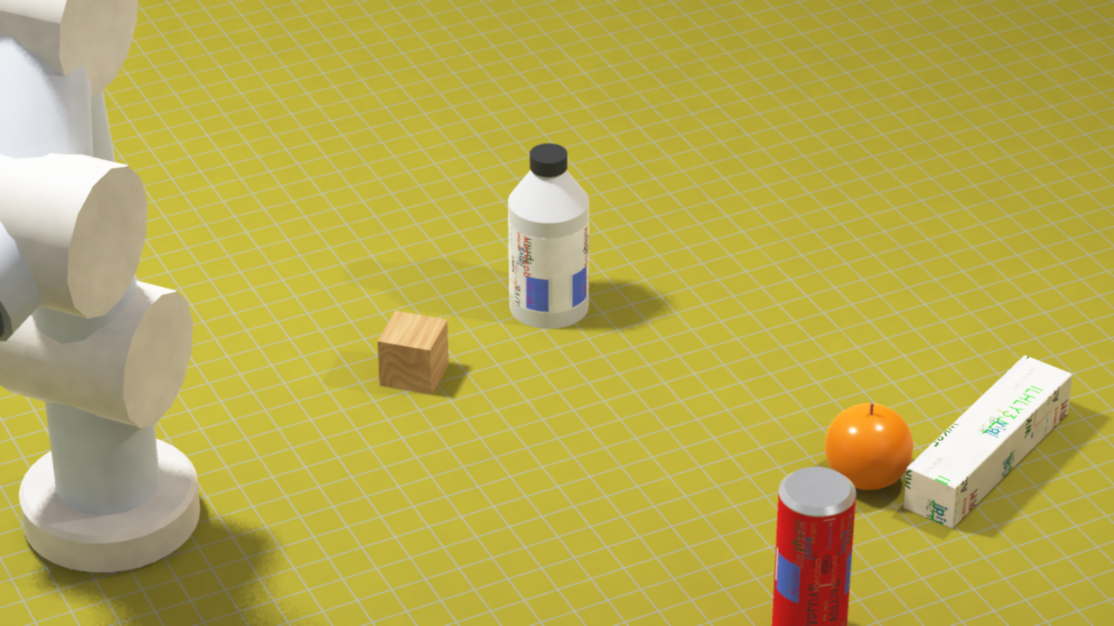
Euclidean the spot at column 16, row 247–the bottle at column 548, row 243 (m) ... 0.62
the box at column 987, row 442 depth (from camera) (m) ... 2.30
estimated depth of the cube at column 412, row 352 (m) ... 2.39
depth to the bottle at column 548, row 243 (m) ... 2.44
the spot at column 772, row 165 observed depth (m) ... 2.69
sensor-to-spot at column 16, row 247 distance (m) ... 1.91
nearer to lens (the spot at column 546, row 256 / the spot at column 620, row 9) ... spot at column 546, row 256
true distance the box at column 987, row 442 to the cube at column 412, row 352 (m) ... 0.45
